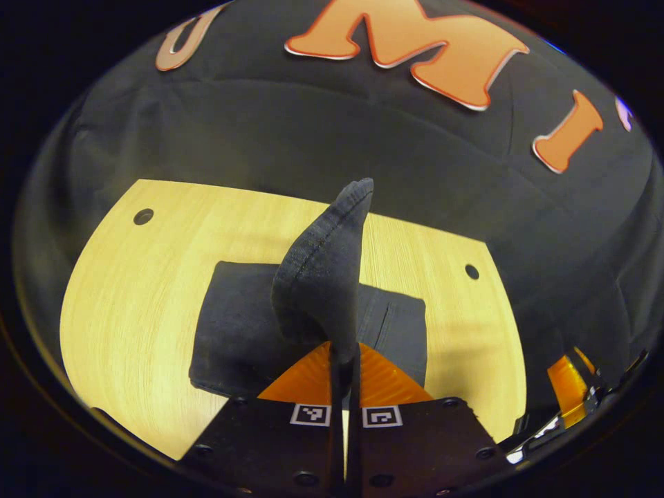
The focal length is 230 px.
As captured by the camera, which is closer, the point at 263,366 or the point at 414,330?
the point at 263,366

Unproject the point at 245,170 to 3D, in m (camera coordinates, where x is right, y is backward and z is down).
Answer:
(-0.206, -0.466, -0.210)

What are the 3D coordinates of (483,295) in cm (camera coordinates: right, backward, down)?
(38.6, -46.1, 13.5)

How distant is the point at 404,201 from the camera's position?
1.651 feet

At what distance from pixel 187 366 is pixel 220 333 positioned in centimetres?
9.2

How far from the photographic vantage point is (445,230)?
57.8 centimetres

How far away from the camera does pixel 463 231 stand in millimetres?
571

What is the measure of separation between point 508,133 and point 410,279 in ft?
1.406

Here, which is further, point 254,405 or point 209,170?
point 209,170

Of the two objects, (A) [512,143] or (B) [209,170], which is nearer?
(A) [512,143]

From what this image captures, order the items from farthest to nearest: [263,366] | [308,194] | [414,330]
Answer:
[308,194] > [414,330] > [263,366]

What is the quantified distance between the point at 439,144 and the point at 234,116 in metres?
0.423

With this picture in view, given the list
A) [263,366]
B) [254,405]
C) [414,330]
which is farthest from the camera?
[414,330]

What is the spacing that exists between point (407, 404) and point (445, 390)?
0.363 meters

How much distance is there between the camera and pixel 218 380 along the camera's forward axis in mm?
224

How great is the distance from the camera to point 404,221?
1.836 ft

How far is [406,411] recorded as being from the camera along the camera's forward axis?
0.194 ft

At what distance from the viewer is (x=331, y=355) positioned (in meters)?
0.118

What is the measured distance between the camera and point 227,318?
0.292 meters

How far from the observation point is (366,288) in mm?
386

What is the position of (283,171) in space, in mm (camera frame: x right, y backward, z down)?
(-113, -470, -200)

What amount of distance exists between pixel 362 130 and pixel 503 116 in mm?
296

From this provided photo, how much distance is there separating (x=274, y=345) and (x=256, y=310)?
66mm
